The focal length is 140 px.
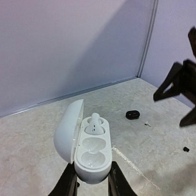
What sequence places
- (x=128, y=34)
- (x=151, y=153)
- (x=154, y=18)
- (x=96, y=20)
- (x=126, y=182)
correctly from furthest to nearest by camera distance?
(x=154, y=18), (x=128, y=34), (x=96, y=20), (x=151, y=153), (x=126, y=182)

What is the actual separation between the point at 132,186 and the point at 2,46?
60.0 cm

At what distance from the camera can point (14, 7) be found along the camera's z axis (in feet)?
1.084

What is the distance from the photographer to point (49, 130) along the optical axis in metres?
0.458

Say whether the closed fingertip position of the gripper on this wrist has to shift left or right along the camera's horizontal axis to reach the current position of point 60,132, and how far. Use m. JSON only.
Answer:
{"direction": "left", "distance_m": 0.018}

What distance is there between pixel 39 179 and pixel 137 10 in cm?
92.7

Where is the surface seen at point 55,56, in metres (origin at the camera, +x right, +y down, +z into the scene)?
(-0.174, -0.171, 0.538)

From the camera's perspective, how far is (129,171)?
0.370 meters

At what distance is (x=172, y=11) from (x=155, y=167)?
0.906m

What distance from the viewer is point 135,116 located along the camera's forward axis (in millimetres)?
579

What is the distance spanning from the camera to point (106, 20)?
607mm

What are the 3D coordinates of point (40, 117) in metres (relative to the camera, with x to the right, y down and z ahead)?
(-0.224, 0.075, 0.506)

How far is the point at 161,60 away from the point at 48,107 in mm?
799

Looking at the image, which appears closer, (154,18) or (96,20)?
(96,20)

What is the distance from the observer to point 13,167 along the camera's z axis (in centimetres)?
31.0

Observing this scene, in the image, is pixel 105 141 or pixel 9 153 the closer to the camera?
pixel 105 141

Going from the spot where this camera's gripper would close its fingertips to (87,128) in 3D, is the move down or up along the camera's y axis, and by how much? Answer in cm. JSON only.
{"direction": "up", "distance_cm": 2.9}

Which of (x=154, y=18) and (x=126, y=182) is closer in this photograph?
(x=126, y=182)

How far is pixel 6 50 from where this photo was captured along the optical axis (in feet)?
1.275

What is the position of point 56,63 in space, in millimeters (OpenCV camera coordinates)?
(-176, -147, 555)

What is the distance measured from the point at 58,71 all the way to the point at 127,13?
19.48 inches

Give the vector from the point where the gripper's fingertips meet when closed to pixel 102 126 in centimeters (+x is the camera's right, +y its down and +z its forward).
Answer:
(0.7, -3.0, 1.3)

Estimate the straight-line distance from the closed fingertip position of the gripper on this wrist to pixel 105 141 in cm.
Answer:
2.3

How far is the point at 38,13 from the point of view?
39.8 centimetres

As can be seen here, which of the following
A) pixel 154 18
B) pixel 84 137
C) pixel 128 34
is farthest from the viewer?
pixel 154 18

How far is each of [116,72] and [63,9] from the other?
51.5 cm

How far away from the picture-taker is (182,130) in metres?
0.559
